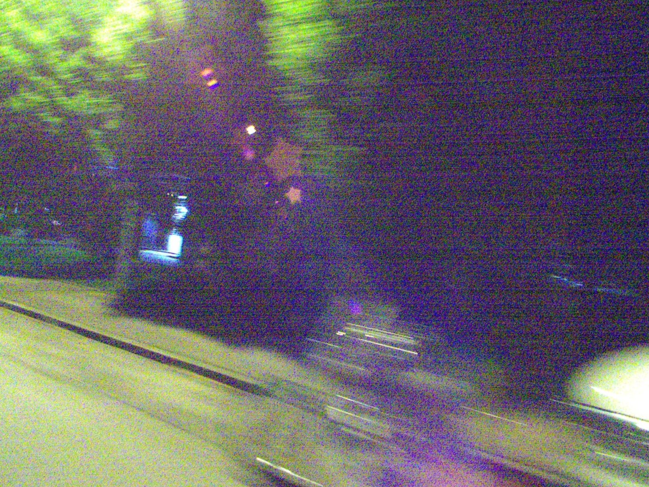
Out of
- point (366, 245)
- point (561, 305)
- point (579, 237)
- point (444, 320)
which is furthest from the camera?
point (561, 305)

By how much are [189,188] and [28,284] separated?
4217 mm

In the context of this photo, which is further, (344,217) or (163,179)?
(163,179)

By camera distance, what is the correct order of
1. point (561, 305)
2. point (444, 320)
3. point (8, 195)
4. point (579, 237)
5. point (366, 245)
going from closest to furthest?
point (579, 237), point (366, 245), point (444, 320), point (8, 195), point (561, 305)

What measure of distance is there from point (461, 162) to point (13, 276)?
10589 mm

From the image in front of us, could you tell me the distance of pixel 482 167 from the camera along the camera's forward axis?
24.5ft

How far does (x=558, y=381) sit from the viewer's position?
253 inches

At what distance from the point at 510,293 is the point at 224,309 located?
14663mm

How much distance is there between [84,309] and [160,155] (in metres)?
3.25

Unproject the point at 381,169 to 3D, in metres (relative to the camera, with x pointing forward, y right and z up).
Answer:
(6.92, 0.86, 1.08)

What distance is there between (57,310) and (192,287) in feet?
14.0

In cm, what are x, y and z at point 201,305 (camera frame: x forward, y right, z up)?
(935, -260, -127)

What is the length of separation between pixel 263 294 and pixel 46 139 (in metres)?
6.33

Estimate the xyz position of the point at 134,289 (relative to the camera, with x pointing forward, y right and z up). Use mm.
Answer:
(10159, -4401, -1030)

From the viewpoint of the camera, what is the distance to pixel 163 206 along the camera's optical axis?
941 centimetres

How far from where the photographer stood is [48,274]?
37.7ft

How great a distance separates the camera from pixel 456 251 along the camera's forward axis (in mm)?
7148

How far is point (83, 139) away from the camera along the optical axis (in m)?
10.7

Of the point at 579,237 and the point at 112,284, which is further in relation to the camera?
the point at 112,284

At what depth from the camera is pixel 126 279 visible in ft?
33.9

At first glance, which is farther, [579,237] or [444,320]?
[444,320]

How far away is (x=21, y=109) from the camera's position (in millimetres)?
10103

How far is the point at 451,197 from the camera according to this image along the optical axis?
723 centimetres
